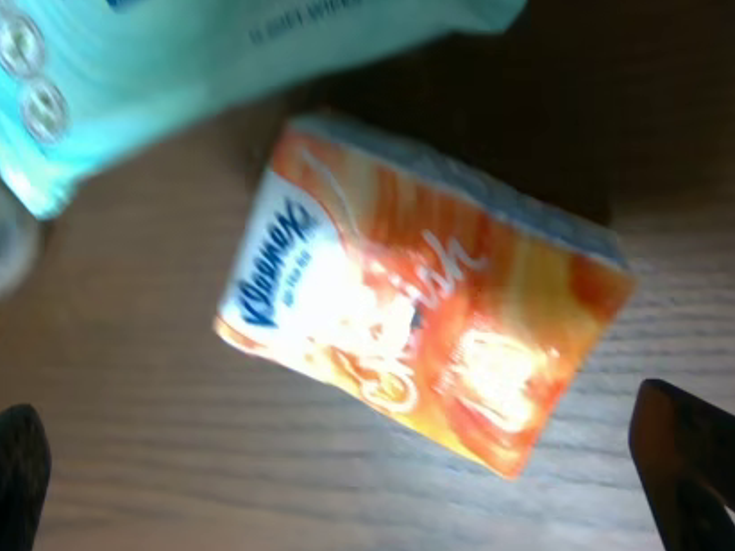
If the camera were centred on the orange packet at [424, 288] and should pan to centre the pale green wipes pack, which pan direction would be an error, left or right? right
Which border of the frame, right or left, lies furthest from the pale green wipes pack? right
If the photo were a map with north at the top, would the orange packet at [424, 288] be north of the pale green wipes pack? no
